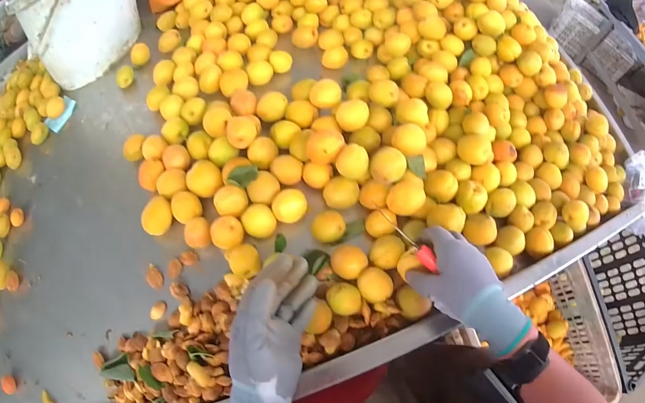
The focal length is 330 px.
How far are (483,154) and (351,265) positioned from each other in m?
0.248

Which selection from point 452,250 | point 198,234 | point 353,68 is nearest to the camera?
point 452,250

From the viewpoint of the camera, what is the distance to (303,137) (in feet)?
1.479

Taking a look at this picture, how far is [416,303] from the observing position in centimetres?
36.7

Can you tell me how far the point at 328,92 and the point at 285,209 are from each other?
19.1 cm

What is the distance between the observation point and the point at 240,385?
255 mm

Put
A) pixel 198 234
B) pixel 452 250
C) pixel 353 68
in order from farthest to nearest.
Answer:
pixel 353 68, pixel 198 234, pixel 452 250

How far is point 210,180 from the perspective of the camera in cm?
44.1

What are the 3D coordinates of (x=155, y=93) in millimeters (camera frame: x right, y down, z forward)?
(-303, -191, 514)

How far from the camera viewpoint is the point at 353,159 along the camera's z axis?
16.32 inches

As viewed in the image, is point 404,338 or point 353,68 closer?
point 404,338

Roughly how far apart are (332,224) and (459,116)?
28.2cm

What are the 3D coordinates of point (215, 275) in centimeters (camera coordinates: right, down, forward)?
(-14.5, 9.3, 42.2)

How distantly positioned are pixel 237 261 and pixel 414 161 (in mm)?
269

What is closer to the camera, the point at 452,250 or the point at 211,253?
the point at 452,250

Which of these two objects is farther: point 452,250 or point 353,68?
point 353,68

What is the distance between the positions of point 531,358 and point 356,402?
360 mm

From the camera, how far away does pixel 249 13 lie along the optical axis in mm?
582

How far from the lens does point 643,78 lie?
1385 mm

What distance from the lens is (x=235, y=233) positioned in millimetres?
404

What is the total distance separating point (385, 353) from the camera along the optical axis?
335mm

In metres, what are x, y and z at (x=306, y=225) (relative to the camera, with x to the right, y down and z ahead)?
(-0.023, 0.035, 0.482)

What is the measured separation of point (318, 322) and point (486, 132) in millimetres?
372
